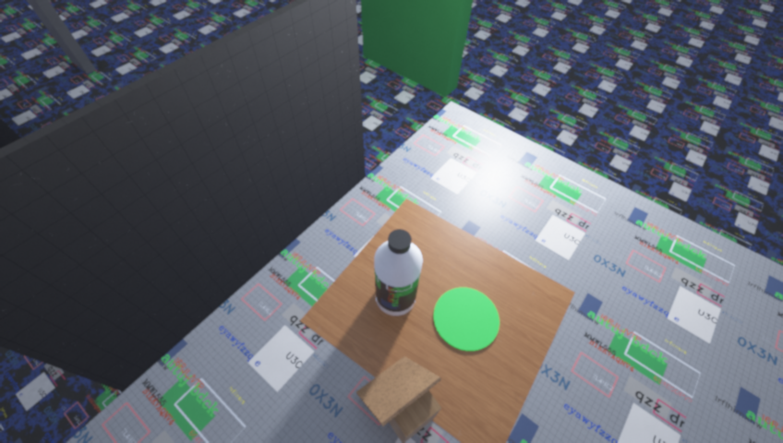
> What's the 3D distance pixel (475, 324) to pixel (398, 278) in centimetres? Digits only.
17.6
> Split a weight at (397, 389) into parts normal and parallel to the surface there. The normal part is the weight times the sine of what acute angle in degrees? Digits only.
33
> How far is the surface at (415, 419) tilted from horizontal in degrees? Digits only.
0
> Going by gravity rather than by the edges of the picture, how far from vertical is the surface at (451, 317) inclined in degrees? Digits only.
90
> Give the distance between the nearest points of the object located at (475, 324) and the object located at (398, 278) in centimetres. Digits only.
3.3
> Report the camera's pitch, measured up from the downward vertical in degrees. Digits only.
35
